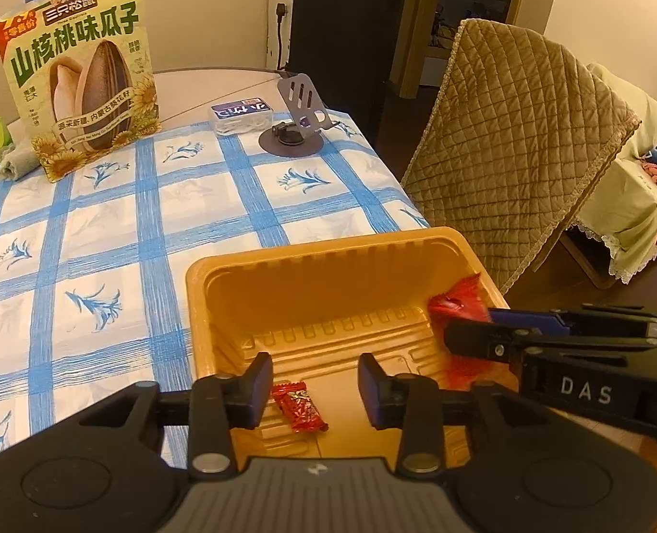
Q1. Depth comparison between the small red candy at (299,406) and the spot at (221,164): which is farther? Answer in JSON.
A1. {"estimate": "spot at (221,164)"}

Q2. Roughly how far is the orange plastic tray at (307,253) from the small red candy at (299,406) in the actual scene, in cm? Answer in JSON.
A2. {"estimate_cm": 10.5}

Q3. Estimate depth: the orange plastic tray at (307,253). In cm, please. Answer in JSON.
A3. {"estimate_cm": 24.9}

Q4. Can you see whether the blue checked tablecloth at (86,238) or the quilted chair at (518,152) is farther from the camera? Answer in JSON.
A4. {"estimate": "quilted chair"}

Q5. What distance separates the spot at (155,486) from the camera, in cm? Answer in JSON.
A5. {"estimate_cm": 4.8}

